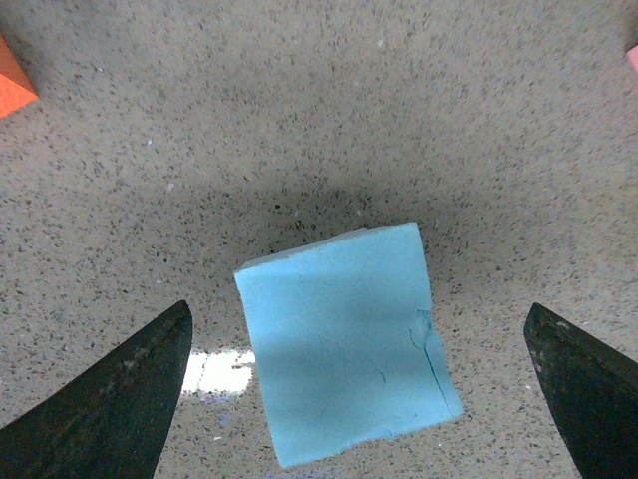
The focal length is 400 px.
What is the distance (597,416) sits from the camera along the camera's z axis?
0.252ft

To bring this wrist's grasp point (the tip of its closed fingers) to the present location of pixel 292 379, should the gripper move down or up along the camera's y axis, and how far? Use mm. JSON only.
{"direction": "down", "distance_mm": 21}

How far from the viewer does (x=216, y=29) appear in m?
0.235

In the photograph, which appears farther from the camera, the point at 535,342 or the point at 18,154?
the point at 18,154

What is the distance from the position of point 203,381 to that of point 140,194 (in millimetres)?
112

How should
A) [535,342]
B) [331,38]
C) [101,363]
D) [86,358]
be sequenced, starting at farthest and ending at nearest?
1. [331,38]
2. [86,358]
3. [535,342]
4. [101,363]

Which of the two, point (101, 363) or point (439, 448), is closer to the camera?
point (101, 363)

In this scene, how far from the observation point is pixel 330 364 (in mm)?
117

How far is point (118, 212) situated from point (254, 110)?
0.098m

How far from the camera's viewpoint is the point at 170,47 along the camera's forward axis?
231 millimetres

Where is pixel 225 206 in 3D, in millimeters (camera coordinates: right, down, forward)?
(-53, -23, 230)

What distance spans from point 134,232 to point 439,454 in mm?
221

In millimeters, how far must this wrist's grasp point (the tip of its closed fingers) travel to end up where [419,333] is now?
29

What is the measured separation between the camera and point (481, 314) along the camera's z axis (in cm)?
24.2

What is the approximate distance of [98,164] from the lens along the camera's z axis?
0.736 feet

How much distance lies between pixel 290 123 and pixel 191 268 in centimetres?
10.3

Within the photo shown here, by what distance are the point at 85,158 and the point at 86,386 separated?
195mm

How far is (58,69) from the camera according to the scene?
0.224 metres

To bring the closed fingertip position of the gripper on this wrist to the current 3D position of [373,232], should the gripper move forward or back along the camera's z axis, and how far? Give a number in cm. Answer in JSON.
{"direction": "forward", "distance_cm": 2.3}

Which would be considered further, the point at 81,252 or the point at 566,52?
the point at 566,52

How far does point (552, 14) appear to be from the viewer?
0.844 ft

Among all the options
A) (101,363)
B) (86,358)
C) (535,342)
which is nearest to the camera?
(101,363)

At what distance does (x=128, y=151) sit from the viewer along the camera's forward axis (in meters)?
0.226

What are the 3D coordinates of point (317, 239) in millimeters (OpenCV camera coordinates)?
(0, -4, 234)

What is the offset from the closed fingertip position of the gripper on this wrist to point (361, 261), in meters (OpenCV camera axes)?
(0.003, -0.013, 0.020)

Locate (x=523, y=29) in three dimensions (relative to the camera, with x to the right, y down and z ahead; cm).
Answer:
(13.3, -13.9, 25.5)
